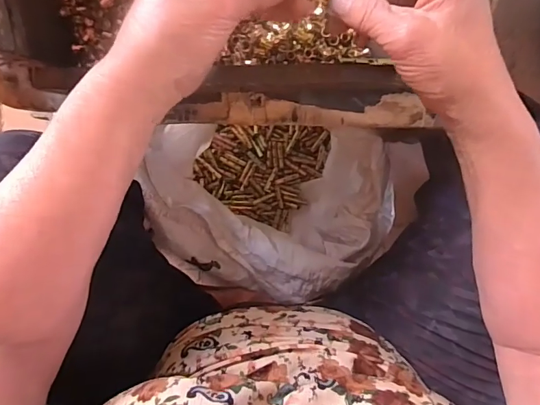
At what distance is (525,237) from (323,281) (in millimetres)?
295

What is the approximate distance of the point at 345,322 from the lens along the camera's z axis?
1.337ft

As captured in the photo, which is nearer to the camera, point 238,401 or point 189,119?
point 238,401

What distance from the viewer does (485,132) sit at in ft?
0.855

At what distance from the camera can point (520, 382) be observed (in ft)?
1.029

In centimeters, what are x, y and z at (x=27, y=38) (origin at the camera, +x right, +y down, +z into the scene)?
(-15.9, -10.7, 27.2)

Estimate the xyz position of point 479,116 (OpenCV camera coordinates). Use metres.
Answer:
(0.130, -0.053, 0.258)

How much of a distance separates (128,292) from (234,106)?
199 millimetres

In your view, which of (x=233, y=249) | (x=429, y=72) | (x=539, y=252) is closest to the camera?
(x=429, y=72)

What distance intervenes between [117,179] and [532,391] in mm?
327

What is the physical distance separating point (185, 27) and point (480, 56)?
17.0 cm

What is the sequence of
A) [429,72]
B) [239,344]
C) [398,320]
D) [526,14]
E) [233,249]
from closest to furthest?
[429,72] < [239,344] < [398,320] < [233,249] < [526,14]

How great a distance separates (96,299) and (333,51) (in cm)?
29.5

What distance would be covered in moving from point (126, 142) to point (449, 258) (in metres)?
0.297

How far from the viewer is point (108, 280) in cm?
36.9

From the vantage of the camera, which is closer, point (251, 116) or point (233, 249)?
point (251, 116)

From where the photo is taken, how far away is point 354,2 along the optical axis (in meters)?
0.266

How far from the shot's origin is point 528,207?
0.271 m

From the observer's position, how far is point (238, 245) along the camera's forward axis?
1.813 feet

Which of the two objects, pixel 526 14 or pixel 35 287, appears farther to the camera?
pixel 526 14

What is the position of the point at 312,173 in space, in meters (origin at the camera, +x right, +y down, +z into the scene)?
(0.070, -0.049, 0.695)

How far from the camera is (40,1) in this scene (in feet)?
0.947

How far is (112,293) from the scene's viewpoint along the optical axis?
37.1cm
